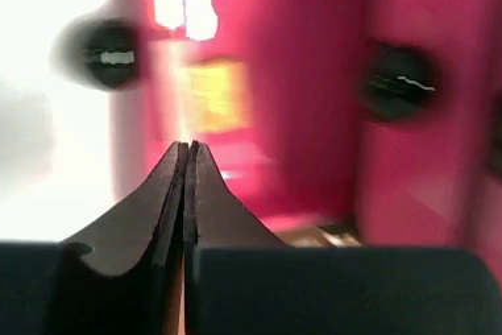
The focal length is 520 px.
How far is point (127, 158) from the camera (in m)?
0.250
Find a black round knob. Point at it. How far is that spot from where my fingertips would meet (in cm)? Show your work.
Where the fingertips would meet: pixel (189, 155), depth: about 14.9 cm
Black round knob: pixel (399, 77), depth: about 17.6 cm
Forward = object depth - fingertip depth = 17.6 - 14.9 = 2.7 cm
Right of the fingertips: about 7.1 cm
Down from the fingertips: about -2.4 cm
Distance = sqrt(forward^2 + right^2 + down^2) = sqrt(2.7^2 + 7.1^2 + (-2.4)^2) = 8.0 cm
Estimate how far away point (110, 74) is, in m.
0.205
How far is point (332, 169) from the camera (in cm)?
27.1
